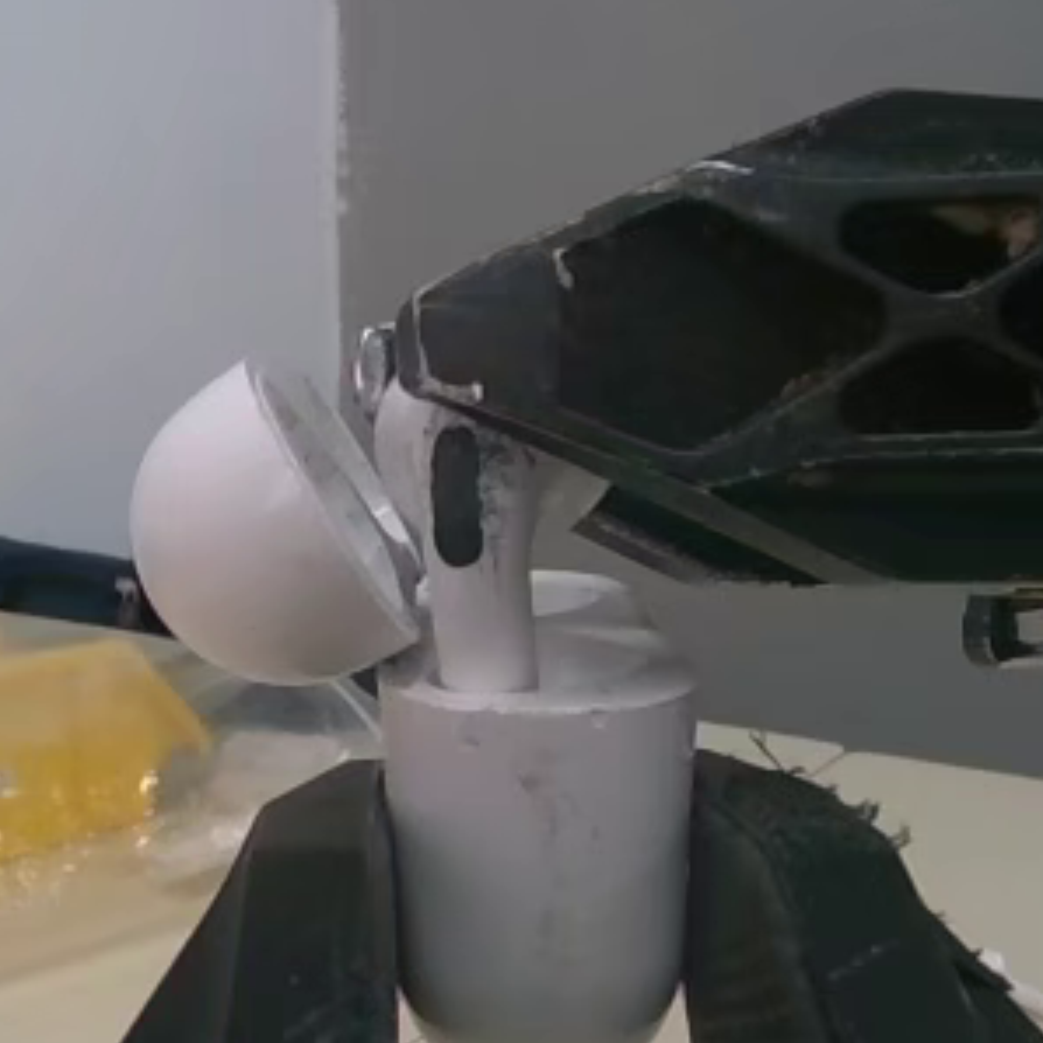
### If this photo were rotated a quarter turn anticlockwise, which part would the lid end up in, top or bottom?
bottom

### In a horizontally flipped print of this photo, which half, left or right, should you tell a friend to check for the lid?
right

